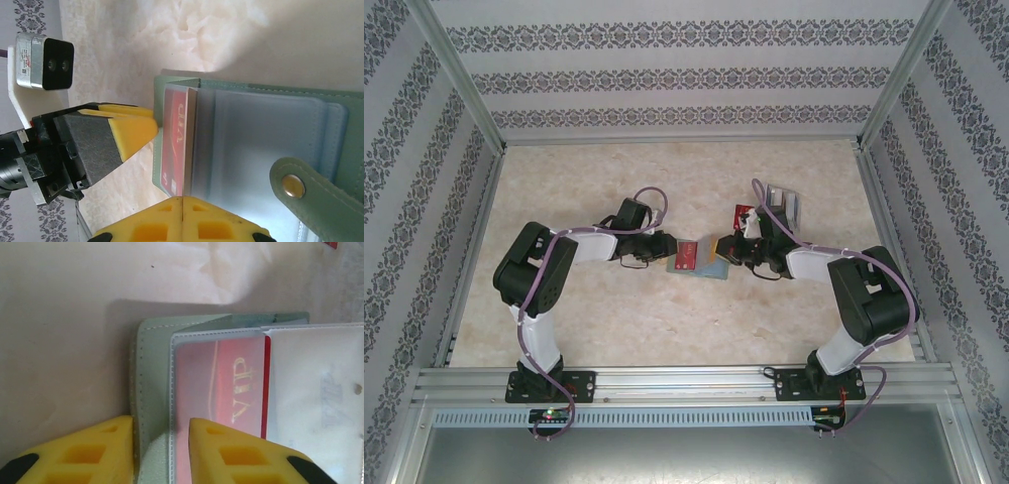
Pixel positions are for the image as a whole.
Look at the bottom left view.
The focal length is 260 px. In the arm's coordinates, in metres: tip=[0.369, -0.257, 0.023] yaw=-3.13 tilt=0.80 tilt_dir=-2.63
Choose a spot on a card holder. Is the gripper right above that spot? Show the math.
Card holder: at (151, 373)
Where the gripper would land: (160, 428)
Error right in the picture ≈ -0.003 m
Error up in the picture ≈ 0.021 m
Picture right, in the arm's axes = (cos(yaw), sin(yaw)) = (cos(-3.13), sin(-3.13)) = (-1.000, -0.012)
Picture up, in the arm's axes = (-sin(yaw), cos(yaw)) = (0.012, -1.000)
Move = error right × picture right + error up × picture up = -0.003 × (-1.000, -0.012) + 0.021 × (0.012, -1.000) = (0.003, -0.021) m
Target = tip + move = (0.369, -0.257) + (0.003, -0.021) = (0.372, -0.278) m
Distance to move = √(0.003² + (-0.021)²) = 0.021 m
Lined up (within 0.02 m)? 0.021 ≥ 0.02, so no
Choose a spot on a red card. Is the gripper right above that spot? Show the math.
Red card: at (236, 385)
Where the gripper would land: (160, 428)
Error right in the picture ≈ 0.043 m
Error up in the picture ≈ 0.009 m
Picture right, in the arm's axes = (cos(yaw), sin(yaw)) = (cos(-3.13), sin(-3.13)) = (-1.000, -0.012)
Picture up, in the arm's axes = (-sin(yaw), cos(yaw)) = (0.012, -1.000)
Move = error right × picture right + error up × picture up = 0.043 × (-1.000, -0.012) + 0.009 × (0.012, -1.000) = (-0.043, -0.010) m
Target = tip + move = (0.369, -0.257) + (-0.043, -0.010) = (0.326, -0.267) m
Distance to move = √((-0.043)² + (-0.010)²) = 0.044 m
Lined up (within 0.02 m)? 0.044 ≥ 0.02, so no
